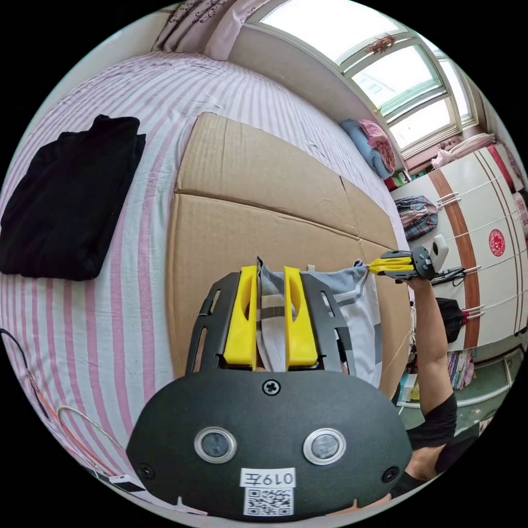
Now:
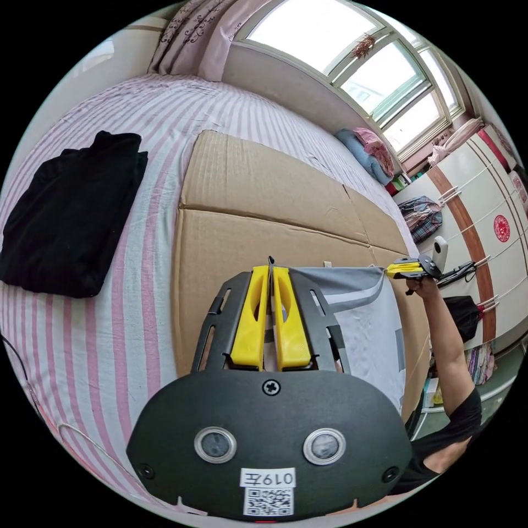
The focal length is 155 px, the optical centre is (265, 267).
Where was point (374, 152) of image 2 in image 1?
[377, 146]
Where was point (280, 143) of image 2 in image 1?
[281, 128]
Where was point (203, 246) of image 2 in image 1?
[196, 231]
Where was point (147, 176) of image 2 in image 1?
[144, 159]
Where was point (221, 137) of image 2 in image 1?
[220, 120]
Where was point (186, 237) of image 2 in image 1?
[181, 222]
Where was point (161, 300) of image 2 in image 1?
[156, 280]
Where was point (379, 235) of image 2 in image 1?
[370, 229]
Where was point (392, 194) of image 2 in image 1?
[390, 190]
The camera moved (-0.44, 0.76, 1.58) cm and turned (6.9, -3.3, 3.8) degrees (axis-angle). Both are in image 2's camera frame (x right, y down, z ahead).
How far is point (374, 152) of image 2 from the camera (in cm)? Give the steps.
Same point in image 1: (377, 146)
Lens distortion: too large to triangulate
Depth by eye ≈ 96.9 cm
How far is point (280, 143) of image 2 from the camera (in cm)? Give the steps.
Same point in image 1: (281, 128)
Lens distortion: too large to triangulate
Depth by eye ≈ 44.6 cm
